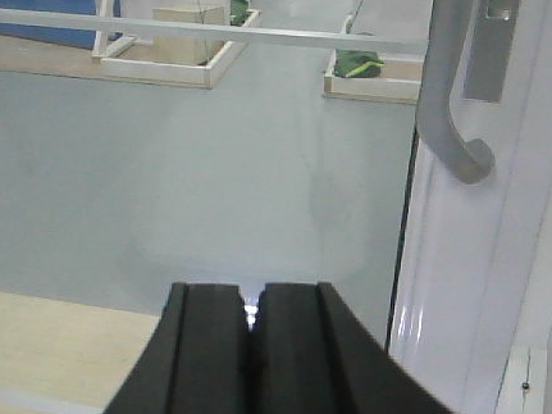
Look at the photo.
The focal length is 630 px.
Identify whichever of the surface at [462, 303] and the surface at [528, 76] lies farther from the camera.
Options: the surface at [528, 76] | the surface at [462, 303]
the surface at [462, 303]

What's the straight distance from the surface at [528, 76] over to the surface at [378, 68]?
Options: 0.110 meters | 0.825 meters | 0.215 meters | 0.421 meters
0.110 meters

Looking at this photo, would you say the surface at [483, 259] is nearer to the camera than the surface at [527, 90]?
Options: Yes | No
No

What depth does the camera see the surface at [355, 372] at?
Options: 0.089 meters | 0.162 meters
0.089 meters

